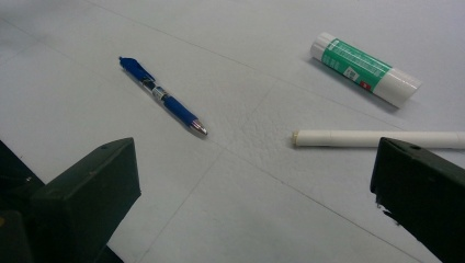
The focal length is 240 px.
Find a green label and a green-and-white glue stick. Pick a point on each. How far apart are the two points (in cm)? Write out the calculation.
Green label: at (344, 58), depth ≈ 21.7 cm
Green-and-white glue stick: at (386, 81), depth ≈ 19.8 cm
Gap in the image plane ≈ 3.6 cm
Depth gap = 21.7 − 19.8 = 1.9 cm
Straight-line distance = √(gap in the image plane² + depth gap²) = √(3.6² + 1.9²) = 4.1 cm
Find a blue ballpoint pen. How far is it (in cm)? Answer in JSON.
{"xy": [129, 64], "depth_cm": 25.8}
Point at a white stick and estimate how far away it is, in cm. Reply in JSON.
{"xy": [305, 138], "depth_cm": 19.0}
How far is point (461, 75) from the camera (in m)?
0.22
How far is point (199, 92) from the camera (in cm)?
23.9
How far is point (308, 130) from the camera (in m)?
0.19
